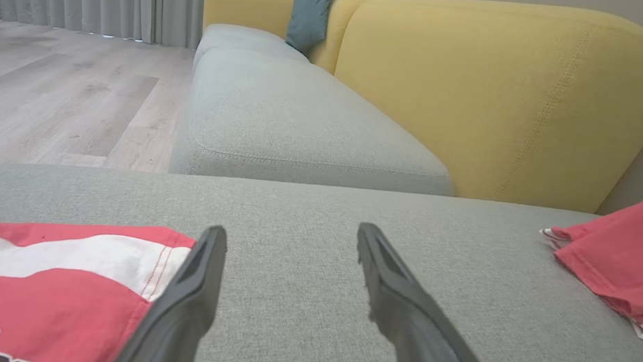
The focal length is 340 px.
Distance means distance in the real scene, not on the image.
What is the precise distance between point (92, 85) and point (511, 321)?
2.084 meters

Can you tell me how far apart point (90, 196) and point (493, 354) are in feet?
1.192

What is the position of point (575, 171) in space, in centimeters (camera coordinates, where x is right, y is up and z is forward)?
(48.5, 1.7, 68.0)

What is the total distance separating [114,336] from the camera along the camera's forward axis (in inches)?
6.18

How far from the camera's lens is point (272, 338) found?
0.663 ft

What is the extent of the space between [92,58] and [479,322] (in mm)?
2733

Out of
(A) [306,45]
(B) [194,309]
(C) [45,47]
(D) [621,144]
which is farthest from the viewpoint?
(C) [45,47]

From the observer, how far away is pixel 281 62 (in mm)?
1279

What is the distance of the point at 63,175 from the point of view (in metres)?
0.332

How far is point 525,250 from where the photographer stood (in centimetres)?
37.9

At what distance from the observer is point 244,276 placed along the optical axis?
0.245 meters

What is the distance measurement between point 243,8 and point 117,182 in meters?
2.545

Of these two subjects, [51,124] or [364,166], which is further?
[51,124]

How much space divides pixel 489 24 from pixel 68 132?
54.15 inches

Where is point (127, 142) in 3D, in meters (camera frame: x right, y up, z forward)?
(-0.729, 0.148, 1.217)

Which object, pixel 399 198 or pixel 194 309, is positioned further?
pixel 399 198

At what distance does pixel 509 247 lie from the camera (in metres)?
0.376

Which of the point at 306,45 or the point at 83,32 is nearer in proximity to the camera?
the point at 306,45

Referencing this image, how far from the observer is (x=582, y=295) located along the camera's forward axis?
1.060 ft

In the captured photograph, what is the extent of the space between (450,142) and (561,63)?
0.817 feet

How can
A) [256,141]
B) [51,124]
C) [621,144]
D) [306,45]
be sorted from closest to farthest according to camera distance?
[256,141]
[621,144]
[51,124]
[306,45]

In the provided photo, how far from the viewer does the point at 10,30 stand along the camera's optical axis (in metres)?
2.463

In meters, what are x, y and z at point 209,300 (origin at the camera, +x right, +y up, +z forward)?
(-0.028, -0.030, 0.079)
